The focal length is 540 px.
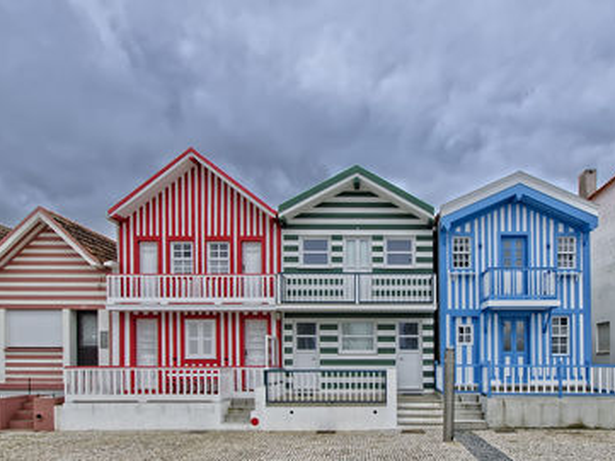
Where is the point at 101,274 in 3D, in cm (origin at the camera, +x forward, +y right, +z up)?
(1812, -675, -146)

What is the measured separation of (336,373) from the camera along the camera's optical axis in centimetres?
1601

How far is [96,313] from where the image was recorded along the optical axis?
18.6m

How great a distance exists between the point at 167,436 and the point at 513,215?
40.3 feet

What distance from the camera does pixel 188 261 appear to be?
58.6ft

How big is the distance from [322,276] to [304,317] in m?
1.67

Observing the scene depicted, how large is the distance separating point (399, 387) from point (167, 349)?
7492mm

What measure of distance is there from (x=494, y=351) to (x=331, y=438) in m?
6.28

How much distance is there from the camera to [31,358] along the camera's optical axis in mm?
18077

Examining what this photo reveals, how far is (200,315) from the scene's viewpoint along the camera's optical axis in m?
17.5

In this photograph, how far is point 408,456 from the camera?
1195 centimetres

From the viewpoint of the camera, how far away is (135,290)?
55.1ft

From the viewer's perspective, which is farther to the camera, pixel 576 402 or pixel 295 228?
pixel 295 228

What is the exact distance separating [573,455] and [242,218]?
445 inches

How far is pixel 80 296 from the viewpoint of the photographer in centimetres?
1817

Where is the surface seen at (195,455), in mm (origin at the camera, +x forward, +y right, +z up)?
(12544, -2564, -5157)

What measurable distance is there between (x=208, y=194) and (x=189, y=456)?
8.28m

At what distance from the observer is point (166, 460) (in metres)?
12.2

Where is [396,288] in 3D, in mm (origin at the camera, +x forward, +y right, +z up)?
(16553, 2736, -1783)
